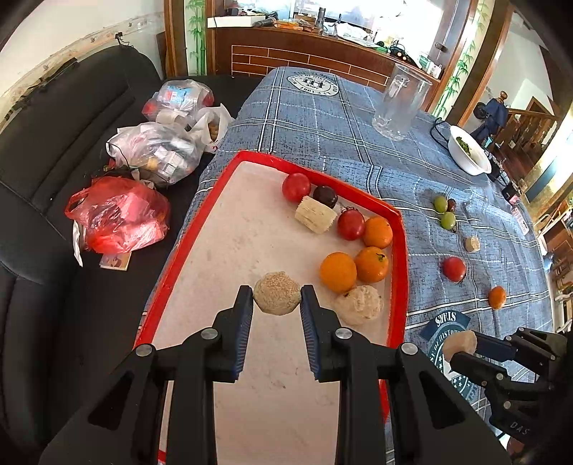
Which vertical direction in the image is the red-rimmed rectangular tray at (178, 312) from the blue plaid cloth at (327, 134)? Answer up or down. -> down
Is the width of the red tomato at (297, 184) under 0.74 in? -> no
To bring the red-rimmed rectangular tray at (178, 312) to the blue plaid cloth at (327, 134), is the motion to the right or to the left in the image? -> right
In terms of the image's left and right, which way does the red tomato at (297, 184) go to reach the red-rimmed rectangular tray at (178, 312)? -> left
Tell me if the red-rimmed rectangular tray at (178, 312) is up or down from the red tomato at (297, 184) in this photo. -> down
